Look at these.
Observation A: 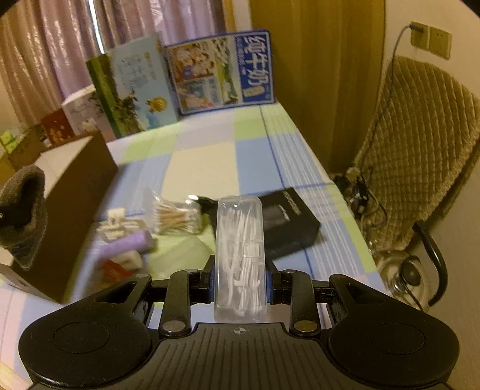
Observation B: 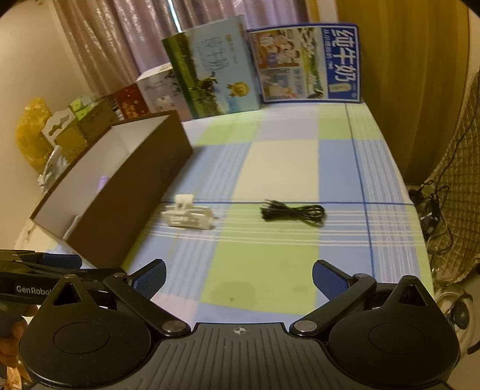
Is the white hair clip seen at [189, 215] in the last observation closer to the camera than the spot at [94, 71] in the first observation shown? yes
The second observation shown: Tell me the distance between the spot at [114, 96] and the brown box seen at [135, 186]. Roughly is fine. approx. 453 millimetres
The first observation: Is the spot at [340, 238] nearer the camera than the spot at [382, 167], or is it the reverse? the spot at [340, 238]
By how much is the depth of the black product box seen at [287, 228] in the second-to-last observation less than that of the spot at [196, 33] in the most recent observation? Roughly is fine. 147 millimetres
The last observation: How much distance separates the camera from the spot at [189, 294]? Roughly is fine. approx. 286 millimetres
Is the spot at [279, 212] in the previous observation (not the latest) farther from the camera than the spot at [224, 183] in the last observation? no
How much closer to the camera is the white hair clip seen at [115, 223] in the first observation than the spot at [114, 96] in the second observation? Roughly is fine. 269 millimetres
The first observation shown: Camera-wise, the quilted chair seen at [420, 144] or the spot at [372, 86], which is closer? the quilted chair seen at [420, 144]
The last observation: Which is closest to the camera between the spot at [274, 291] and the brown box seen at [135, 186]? the spot at [274, 291]
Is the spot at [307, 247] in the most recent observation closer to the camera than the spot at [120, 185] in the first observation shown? yes
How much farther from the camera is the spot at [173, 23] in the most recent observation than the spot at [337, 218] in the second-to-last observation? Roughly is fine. 721 millimetres
